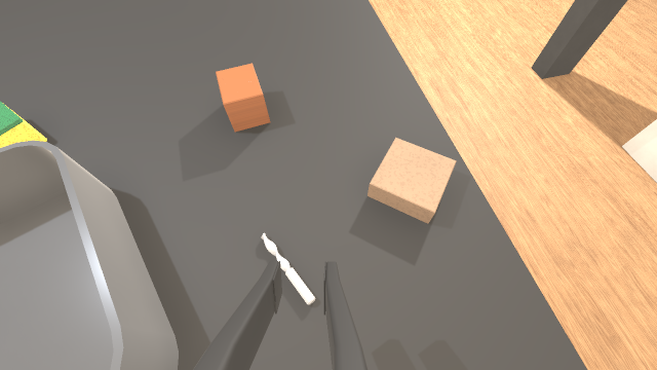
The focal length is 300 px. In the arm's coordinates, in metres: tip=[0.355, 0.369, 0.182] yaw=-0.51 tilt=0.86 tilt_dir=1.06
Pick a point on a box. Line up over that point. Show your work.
Box: pixel (412, 180)
Where the gripper would land if lowered straight down: (313, 305)
Offset right in the image: about 0.096 m
Offset up in the image: about 0.113 m
Image right, in the arm's axes = (cos(yaw), sin(yaw)) = (cos(-0.51), sin(-0.51)) = (0.873, -0.488)
Image up, in the arm's axes = (-sin(yaw), cos(yaw)) = (0.488, 0.873)
Move = offset right * image right + offset up * image up = 0.096 * (0.873, -0.488) + 0.113 * (0.488, 0.873) = (0.139, 0.052) m
Target = tip + move = (0.355, 0.369) + (0.139, 0.052) = (0.494, 0.421) m
Length of the move = sqrt(0.139^2 + 0.052^2) = 0.148 m
Lined up before moving (within 0.02 m)? 0.148 >= 0.02, so no
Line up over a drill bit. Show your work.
Drill bit: pixel (290, 271)
Where the gripper would land if lowered straight down: (313, 305)
Offset right in the image: about -0.022 m
Offset up in the image: about 0.027 m
Image right, in the arm's axes = (cos(yaw), sin(yaw)) = (cos(-0.51), sin(-0.51)) = (0.873, -0.488)
Image up, in the arm's axes = (-sin(yaw), cos(yaw)) = (0.488, 0.873)
Move = offset right * image right + offset up * image up = -0.022 * (0.873, -0.488) + 0.027 * (0.488, 0.873) = (-0.006, 0.034) m
Target = tip + move = (0.355, 0.369) + (-0.006, 0.034) = (0.349, 0.403) m
Length of the move = sqrt((-0.006)^2 + 0.034^2) = 0.035 m
Lined up before moving (within 0.02 m)? 0.035 >= 0.02, so no
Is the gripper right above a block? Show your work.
Block: pixel (242, 97)
Where the gripper would land if lowered straight down: (313, 305)
Offset right in the image: about -0.085 m
Offset up in the image: about 0.211 m
Image right, in the arm's axes = (cos(yaw), sin(yaw)) = (cos(-0.51), sin(-0.51)) = (0.873, -0.488)
Image up, in the arm's axes = (-sin(yaw), cos(yaw)) = (0.488, 0.873)
Move = offset right * image right + offset up * image up = -0.085 * (0.873, -0.488) + 0.211 * (0.488, 0.873) = (0.029, 0.226) m
Target = tip + move = (0.355, 0.369) + (0.029, 0.226) = (0.384, 0.595) m
Length of the move = sqrt(0.029^2 + 0.226^2) = 0.228 m
Lined up (within 0.02 m)? 0.228 >= 0.02, so no
